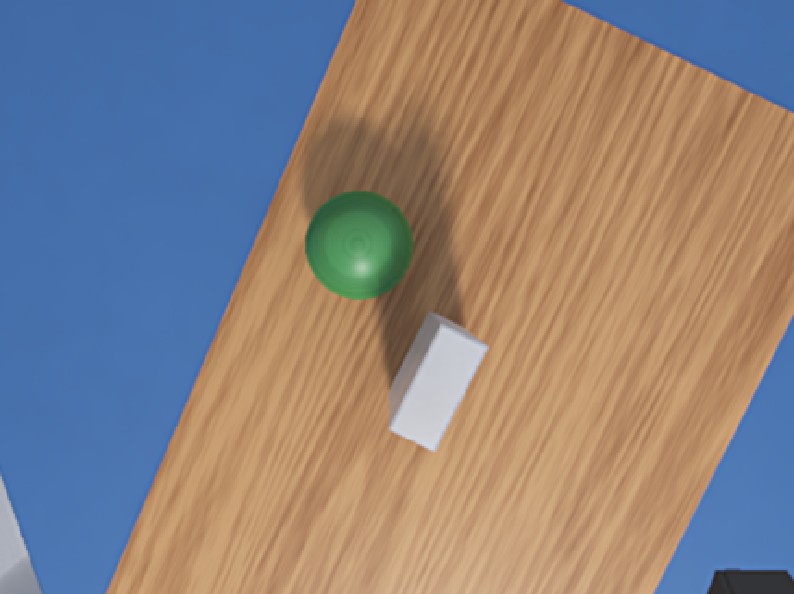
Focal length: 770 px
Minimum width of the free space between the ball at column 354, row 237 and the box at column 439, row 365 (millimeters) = 17
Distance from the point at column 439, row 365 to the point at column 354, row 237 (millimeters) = 60
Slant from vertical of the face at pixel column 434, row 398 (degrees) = 90
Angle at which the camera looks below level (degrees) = 88
